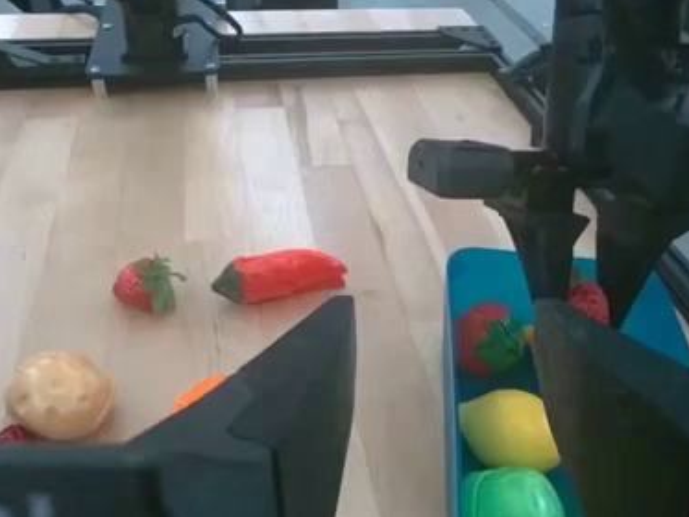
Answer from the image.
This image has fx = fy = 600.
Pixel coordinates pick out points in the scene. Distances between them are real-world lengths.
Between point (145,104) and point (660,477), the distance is 23.6 inches.
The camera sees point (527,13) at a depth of 116.5 inches.
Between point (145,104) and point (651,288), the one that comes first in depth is point (651,288).
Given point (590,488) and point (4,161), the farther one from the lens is point (4,161).
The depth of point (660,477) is 2.5 inches.
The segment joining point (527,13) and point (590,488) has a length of 129.3 inches.
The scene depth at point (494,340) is 13.4 inches.
